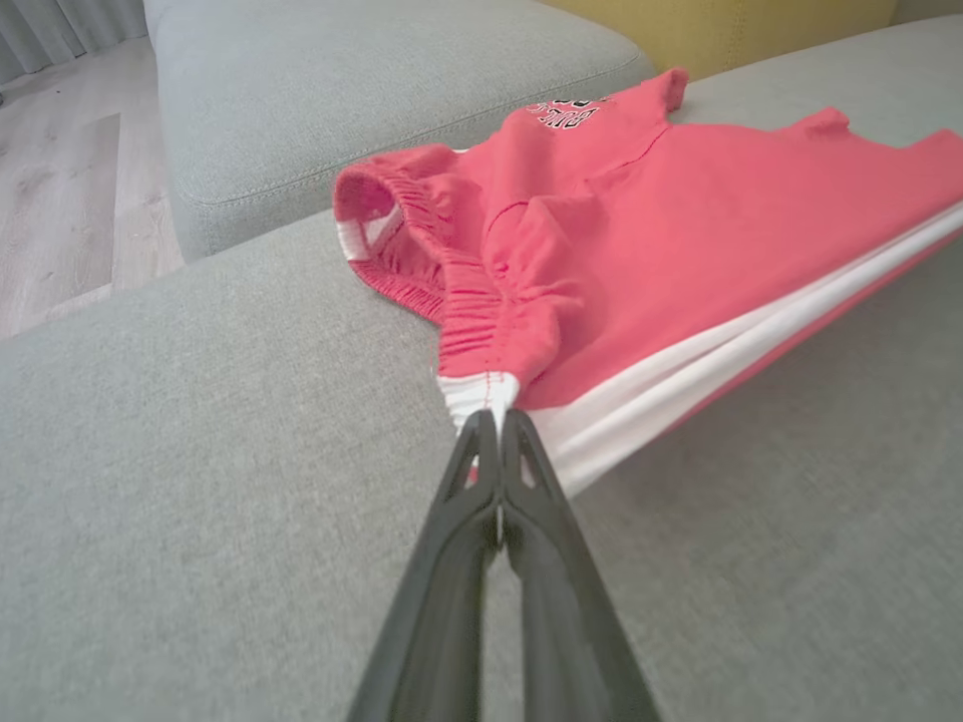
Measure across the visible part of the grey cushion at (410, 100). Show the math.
Actual span ≈ 56.8 cm
Endpoints: (164, 131), (652, 70)
Span in pixels = sqrt((652 - 164)^2 + (131 - 70)^2) = 492 px
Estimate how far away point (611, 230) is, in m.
0.218
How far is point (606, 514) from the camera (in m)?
0.156
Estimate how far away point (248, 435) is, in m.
0.196
